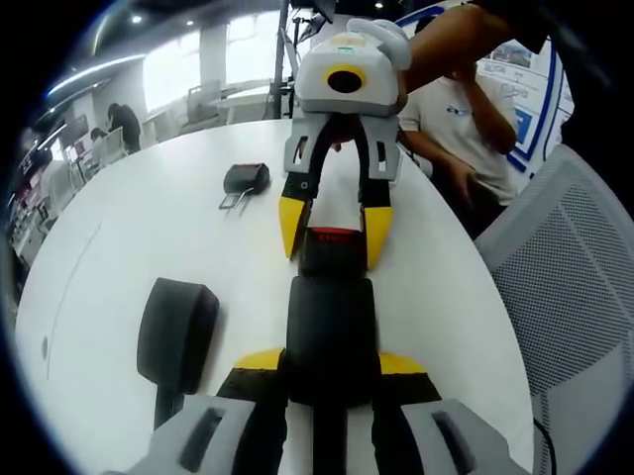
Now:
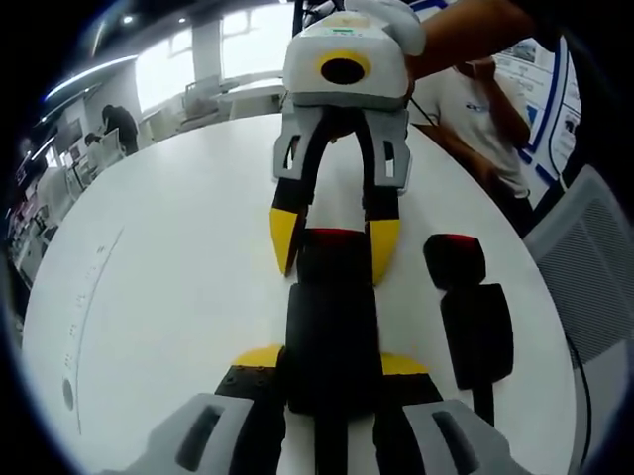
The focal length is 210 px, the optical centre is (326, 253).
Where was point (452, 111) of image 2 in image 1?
[432, 115]
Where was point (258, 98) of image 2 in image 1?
[253, 105]
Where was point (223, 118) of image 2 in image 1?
[221, 123]
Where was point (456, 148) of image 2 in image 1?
[433, 153]
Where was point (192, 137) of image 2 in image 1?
[172, 144]
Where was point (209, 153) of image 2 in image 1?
[175, 161]
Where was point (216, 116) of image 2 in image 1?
[215, 121]
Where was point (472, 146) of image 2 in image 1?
[451, 151]
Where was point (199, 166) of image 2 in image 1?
[164, 173]
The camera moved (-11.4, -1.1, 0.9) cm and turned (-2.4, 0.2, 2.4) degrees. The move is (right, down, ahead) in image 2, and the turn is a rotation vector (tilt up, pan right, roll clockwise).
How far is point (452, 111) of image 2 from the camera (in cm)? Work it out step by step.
Same point in image 1: (432, 115)
Lens distortion: too large to triangulate
Estimated depth: about 55.9 cm
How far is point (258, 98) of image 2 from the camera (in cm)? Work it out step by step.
Same point in image 1: (253, 105)
Lens distortion: too large to triangulate
Estimated depth: about 143.1 cm
